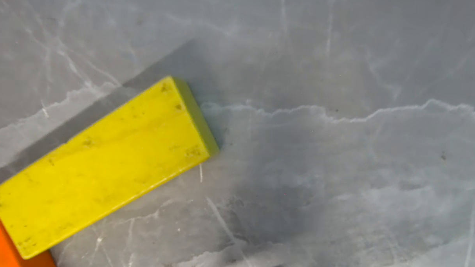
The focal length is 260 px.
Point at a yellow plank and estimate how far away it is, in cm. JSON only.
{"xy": [152, 140], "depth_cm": 9.4}
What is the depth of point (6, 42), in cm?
11.2
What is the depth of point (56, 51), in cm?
11.0
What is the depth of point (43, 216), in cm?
10.3
